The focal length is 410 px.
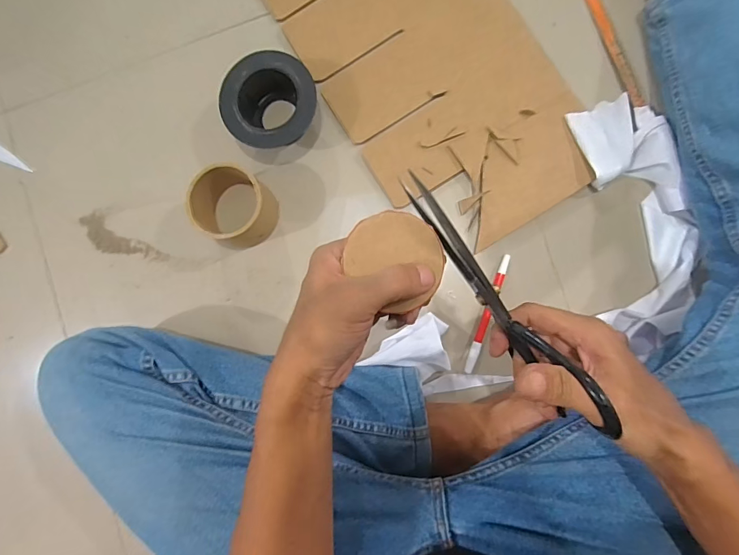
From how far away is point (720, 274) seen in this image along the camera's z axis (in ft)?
1.350

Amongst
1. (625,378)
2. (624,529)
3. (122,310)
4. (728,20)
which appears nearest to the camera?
(625,378)

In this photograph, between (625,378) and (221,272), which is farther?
(221,272)

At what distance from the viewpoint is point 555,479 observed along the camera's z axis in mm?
352

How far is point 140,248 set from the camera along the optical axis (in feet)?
1.706

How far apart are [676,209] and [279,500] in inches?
19.76

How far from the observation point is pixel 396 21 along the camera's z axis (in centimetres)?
49.9

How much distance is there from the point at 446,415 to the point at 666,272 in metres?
0.295

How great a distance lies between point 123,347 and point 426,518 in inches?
13.05

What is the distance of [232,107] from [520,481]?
0.479 metres

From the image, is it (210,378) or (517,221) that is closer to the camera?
(210,378)

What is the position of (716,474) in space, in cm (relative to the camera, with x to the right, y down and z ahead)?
(21.5, 12.2, 25.3)

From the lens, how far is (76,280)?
0.525 m

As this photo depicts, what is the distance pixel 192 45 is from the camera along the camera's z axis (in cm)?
51.8

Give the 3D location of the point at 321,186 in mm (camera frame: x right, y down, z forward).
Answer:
(-59, -113, 505)

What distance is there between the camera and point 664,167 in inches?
17.87

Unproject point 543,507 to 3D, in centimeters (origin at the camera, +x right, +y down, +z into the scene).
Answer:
(14.9, 19.6, 35.0)

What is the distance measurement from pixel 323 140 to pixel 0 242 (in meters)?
0.440

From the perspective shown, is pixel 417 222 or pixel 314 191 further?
pixel 314 191

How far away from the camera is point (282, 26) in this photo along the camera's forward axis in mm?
519

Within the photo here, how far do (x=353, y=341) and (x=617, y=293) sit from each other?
0.364 metres

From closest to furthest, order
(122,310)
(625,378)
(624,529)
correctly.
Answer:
(625,378)
(624,529)
(122,310)

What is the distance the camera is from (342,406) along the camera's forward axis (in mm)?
434
